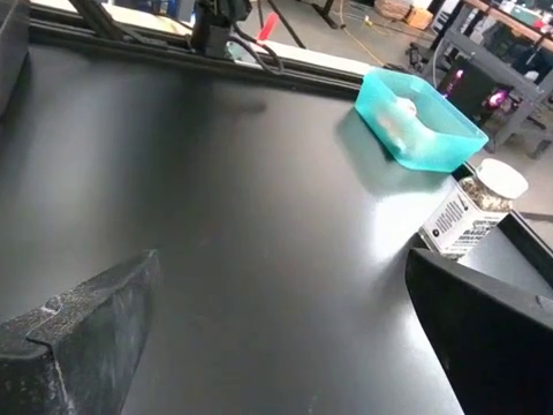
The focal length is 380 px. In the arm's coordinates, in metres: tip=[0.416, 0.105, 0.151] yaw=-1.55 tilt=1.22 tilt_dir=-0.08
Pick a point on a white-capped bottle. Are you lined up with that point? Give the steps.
White-capped bottle: pixel (471, 208)
Spot straight below the gripper: below the picture
Error right in the picture ≈ 0.233 m
Error up in the picture ≈ 0.200 m
Picture right, in the arm's axes = (cos(yaw), sin(yaw)) = (cos(-1.55), sin(-1.55)) = (0.021, -1.000)
Picture up, in the arm's axes = (-sin(yaw), cos(yaw)) = (1.000, 0.021)
Move = error right × picture right + error up × picture up = 0.233 × (0.021, -1.000) + 0.200 × (1.000, 0.021) = (0.205, -0.229) m
Target = tip + move = (0.416, 0.105) + (0.205, -0.229) = (0.621, -0.124) m
Length of the move = √(0.205² + (-0.229)²) = 0.307 m
Lined up (within 0.02 m)? 0.307 ≥ 0.02, so no
